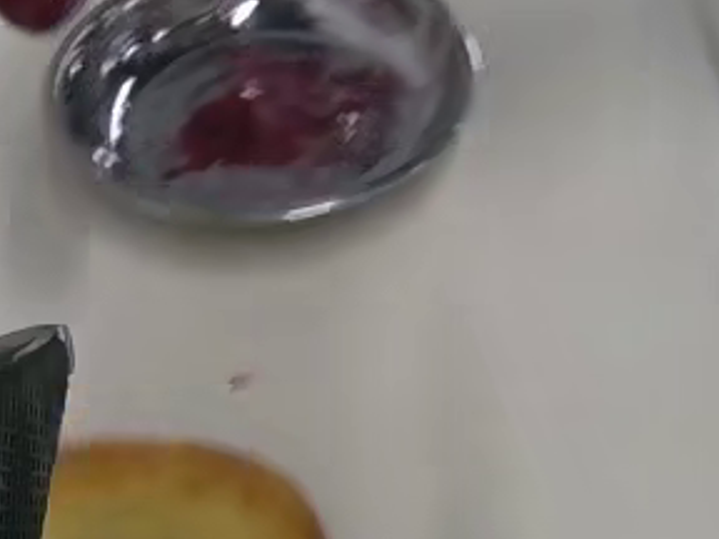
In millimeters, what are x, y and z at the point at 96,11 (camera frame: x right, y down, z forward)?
(-90, -88, 337)

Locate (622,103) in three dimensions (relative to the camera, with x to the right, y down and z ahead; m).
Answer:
(0.090, -0.057, 0.344)

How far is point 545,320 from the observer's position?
280 mm

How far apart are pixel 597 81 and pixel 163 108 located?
0.496 feet

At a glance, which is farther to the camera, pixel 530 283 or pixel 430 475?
pixel 530 283

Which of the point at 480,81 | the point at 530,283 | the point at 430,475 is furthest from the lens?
the point at 480,81

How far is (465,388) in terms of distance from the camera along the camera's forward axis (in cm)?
26.4

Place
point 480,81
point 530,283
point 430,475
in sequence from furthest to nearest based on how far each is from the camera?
point 480,81, point 530,283, point 430,475

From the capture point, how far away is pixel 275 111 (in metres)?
0.335

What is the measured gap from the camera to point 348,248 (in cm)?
29.9

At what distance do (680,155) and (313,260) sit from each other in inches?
5.00

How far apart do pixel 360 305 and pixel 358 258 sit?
0.018 meters

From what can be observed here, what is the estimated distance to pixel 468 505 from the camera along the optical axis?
0.240 meters

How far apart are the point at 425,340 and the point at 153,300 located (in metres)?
0.079

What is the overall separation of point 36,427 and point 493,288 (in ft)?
0.681

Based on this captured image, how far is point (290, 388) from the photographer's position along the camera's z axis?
26.4 cm

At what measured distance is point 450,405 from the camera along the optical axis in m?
0.260

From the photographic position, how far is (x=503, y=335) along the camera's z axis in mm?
276

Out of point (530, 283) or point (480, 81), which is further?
point (480, 81)

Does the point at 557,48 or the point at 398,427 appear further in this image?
the point at 557,48

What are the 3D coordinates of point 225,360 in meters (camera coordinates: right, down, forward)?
(-0.037, 0.025, 0.270)

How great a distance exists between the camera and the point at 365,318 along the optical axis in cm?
28.0

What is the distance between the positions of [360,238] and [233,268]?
0.129ft
